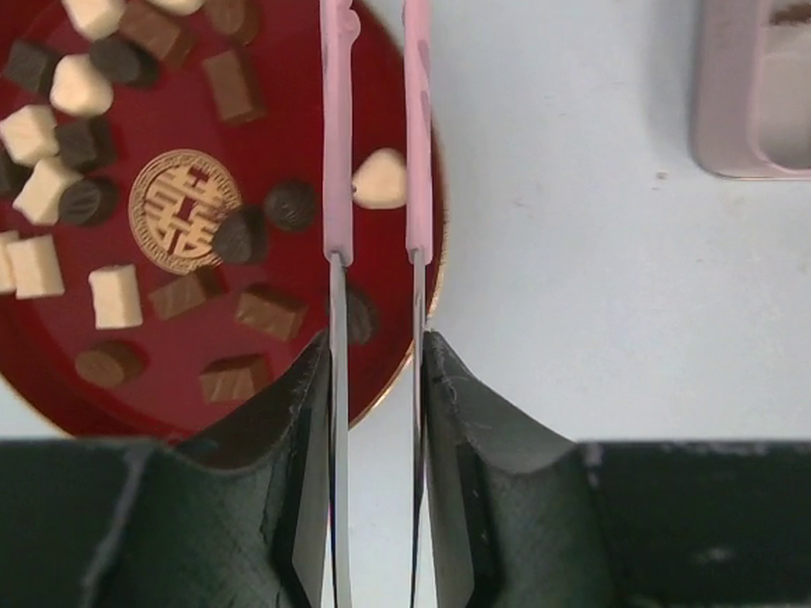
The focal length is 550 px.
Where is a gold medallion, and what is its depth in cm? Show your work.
Location: (183, 193)
Edge pixels: (160, 267), (202, 153)
Apparent size = sqrt((202 - 160)^2 + (267 - 153)^2) = 121 px
Real size ≈ 7.2 cm
Distance from the camera = focal length * real size / apparent size = 550 * 7.2 / 121 = 32.7 cm
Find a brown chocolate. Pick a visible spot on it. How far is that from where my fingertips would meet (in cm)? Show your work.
Where the fingertips would meet: at (379, 340), depth ≈ 14.9 cm
Brown chocolate: at (230, 73), depth ≈ 28.1 cm
Forward = object depth - fingertip depth = 28.1 - 14.9 = 13.2 cm
Right of the fingertips ≈ -7.8 cm
Down from the fingertips ≈ -12.1 cm
Total distance = sqrt(forward^2 + right^2 + down^2) = sqrt(13.2^2 + (-7.8)^2 + (-12.1)^2) = 19.5 cm
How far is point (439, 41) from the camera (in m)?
0.28
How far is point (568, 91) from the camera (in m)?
0.27
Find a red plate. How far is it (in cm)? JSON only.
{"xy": [34, 340], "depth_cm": 34.5}
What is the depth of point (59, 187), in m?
0.31
